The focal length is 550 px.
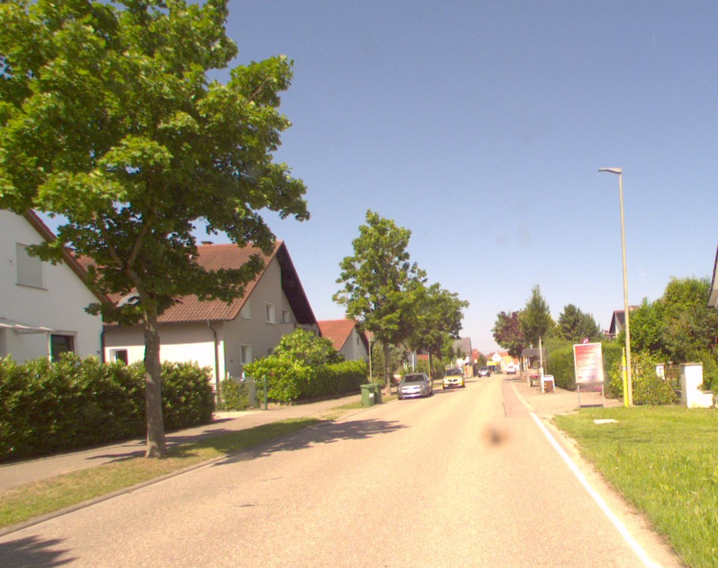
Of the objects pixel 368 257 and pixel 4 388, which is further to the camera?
pixel 368 257

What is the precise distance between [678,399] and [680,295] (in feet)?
45.6

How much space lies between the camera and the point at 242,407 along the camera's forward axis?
2659cm

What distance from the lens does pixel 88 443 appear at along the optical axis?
50.2 feet

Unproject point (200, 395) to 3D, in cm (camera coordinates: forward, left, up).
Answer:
(2057, 530, -393)

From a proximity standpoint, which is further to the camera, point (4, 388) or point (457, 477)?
point (4, 388)

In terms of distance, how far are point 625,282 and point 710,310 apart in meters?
10.7

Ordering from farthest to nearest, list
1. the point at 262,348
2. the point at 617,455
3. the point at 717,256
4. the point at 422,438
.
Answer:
1. the point at 262,348
2. the point at 717,256
3. the point at 422,438
4. the point at 617,455

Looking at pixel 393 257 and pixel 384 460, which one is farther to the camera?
pixel 393 257

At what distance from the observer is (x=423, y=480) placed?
7237mm

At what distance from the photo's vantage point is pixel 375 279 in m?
35.0

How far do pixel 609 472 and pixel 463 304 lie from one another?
163 ft

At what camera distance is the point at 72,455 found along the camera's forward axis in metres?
13.8

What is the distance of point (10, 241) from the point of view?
67.4ft

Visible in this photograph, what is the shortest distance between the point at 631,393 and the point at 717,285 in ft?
29.7

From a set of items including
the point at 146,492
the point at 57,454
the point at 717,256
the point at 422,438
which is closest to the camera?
the point at 146,492

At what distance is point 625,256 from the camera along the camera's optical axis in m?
17.6

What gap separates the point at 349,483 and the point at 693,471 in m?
4.54

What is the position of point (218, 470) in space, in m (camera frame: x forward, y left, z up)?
(10.24, 2.42, -3.30)

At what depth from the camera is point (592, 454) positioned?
794cm

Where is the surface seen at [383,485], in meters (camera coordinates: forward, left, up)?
(7.10, -0.33, -2.62)

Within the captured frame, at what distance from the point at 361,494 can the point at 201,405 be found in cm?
1501

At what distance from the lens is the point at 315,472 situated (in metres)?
8.70
